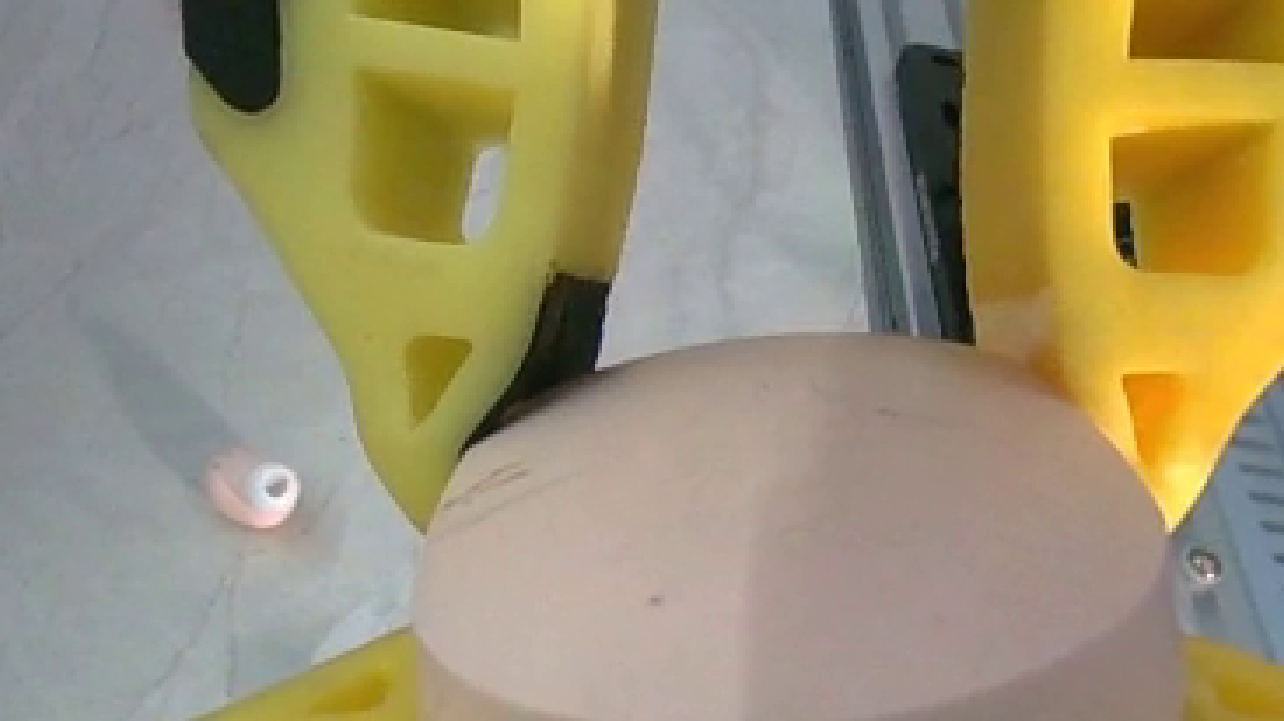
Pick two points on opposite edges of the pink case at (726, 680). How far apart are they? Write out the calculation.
Physical span ≈ 3.7 cm
Edge pixels: (421, 680), (1184, 680)
Span in the image = 1184 - 421 = 763 px
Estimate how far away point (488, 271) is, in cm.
8.7
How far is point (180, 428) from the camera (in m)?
0.329
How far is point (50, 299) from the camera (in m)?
0.347
